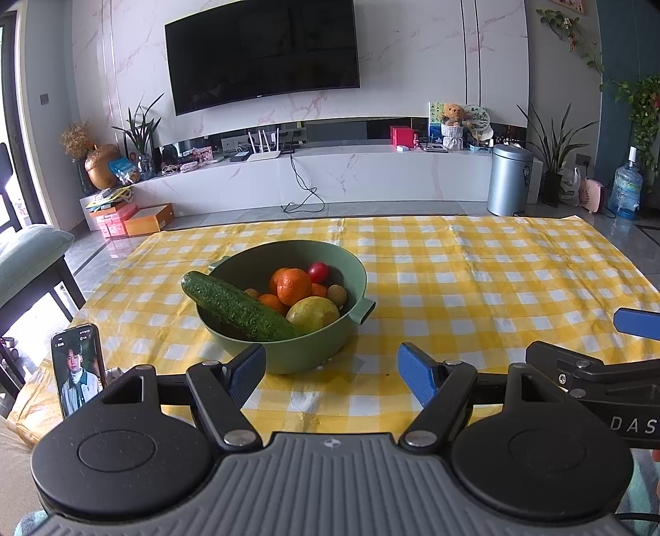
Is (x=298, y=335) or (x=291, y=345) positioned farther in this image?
(x=298, y=335)

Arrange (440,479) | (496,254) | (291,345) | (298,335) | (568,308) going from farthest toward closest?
(496,254), (568,308), (298,335), (291,345), (440,479)

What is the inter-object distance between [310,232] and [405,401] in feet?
1.35

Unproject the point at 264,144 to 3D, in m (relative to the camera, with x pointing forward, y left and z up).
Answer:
(1.828, 0.431, 0.841)

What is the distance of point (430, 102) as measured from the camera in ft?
5.44

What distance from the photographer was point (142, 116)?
1687mm

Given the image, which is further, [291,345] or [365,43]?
[365,43]

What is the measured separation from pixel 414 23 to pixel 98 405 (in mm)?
2130

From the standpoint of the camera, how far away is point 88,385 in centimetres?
22.1

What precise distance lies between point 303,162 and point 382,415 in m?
1.64

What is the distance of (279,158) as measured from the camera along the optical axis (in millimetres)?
1690

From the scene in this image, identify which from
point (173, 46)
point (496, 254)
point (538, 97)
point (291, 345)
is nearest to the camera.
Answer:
point (291, 345)

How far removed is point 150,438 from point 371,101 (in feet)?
6.58

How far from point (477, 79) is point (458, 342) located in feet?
6.42

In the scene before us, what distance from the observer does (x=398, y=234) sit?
22.95 inches

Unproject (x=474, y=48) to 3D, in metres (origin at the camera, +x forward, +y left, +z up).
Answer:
(1.407, -0.915, 1.451)

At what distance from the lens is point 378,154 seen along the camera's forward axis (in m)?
1.65

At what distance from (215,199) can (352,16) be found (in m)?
1.42

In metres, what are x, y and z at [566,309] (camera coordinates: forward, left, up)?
(0.363, -0.354, -0.051)

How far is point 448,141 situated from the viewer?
1688mm

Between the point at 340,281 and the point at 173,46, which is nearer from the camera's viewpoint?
the point at 340,281

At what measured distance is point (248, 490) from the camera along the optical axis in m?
0.04

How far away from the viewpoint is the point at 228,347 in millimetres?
290
